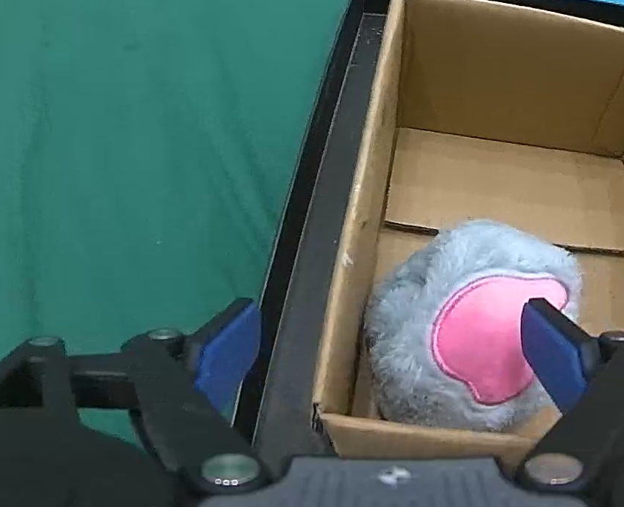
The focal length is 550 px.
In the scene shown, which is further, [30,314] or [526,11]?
[30,314]

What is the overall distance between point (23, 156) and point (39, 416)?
353mm

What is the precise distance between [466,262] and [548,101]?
0.471 ft

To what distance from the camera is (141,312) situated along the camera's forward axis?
0.297m

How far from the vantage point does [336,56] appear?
344 mm

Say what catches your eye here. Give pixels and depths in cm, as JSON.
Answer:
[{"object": "cardboard box", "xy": [547, 156], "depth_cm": 30.3}]

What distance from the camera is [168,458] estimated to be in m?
0.069

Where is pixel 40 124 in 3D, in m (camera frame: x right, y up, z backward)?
(-0.211, 0.090, -0.380)

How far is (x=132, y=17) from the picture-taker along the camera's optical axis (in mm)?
431

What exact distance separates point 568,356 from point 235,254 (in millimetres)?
224

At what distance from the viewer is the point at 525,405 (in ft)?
0.617

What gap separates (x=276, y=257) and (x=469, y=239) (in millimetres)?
107

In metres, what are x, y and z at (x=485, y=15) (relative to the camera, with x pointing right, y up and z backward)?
(0.083, 0.116, -0.242)

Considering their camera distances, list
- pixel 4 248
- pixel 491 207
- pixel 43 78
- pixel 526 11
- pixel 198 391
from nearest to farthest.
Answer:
pixel 198 391, pixel 526 11, pixel 491 207, pixel 4 248, pixel 43 78

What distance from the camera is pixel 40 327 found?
0.974 ft

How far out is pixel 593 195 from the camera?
0.941 ft

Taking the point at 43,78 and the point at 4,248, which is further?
the point at 43,78

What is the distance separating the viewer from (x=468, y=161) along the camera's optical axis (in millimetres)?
305
